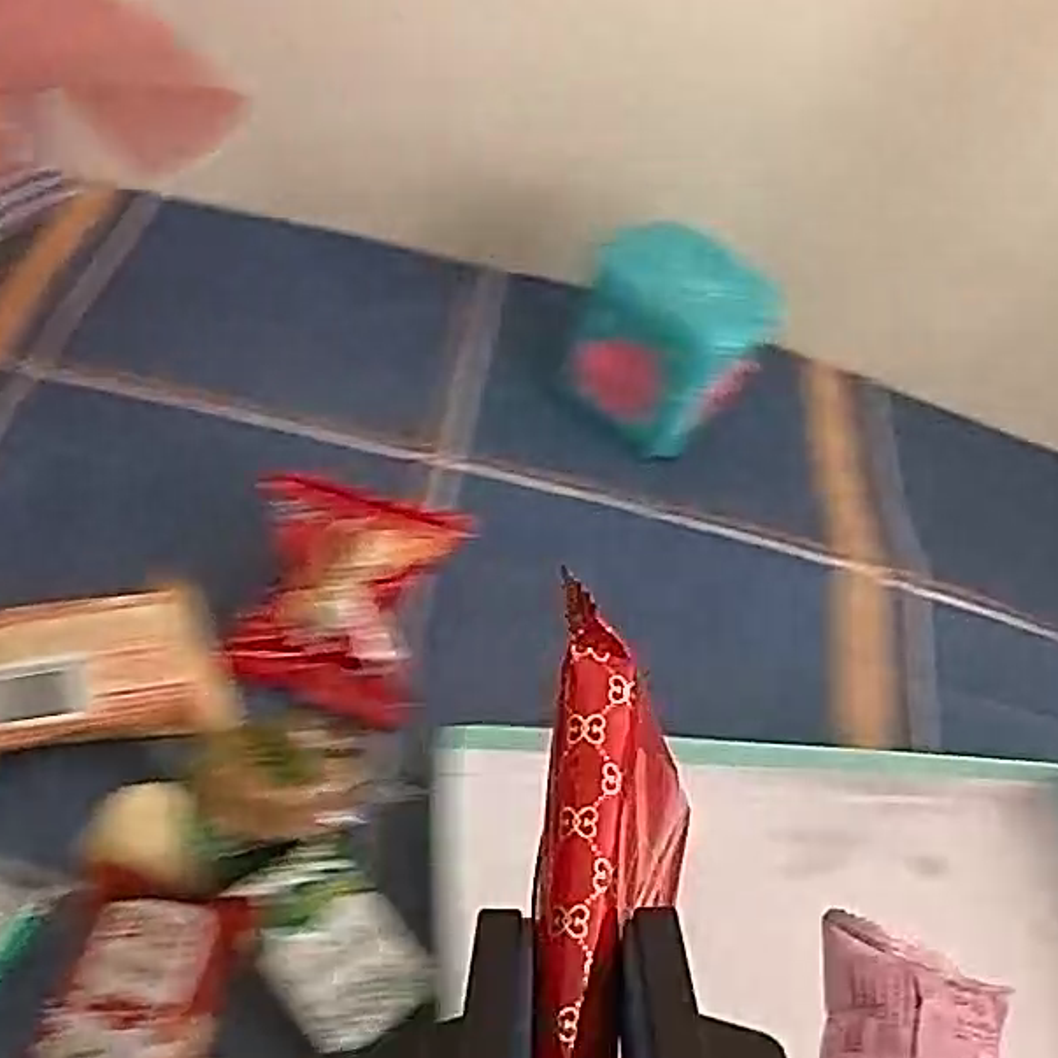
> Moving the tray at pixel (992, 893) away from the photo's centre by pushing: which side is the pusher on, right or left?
left
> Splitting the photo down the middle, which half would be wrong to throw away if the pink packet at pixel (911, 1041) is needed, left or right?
right
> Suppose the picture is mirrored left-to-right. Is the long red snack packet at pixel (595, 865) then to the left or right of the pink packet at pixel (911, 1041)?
right
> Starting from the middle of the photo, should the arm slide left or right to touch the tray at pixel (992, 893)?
right
